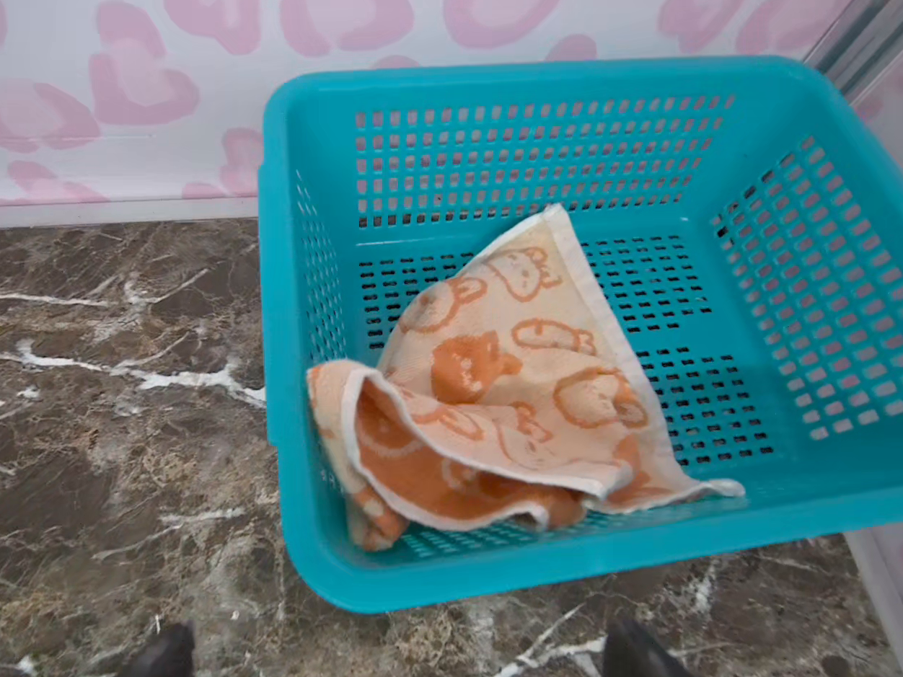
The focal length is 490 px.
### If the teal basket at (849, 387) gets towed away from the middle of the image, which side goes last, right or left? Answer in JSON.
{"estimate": "left"}

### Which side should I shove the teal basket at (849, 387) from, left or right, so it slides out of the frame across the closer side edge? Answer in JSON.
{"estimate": "left"}

